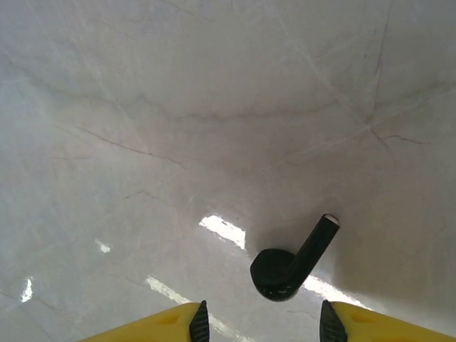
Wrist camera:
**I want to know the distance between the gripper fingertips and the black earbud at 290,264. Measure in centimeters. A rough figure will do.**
The gap between the jaw tips and the black earbud at 290,264 is about 2 cm.

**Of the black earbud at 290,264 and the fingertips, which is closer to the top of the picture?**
The black earbud at 290,264 is closer to the top edge than the fingertips.

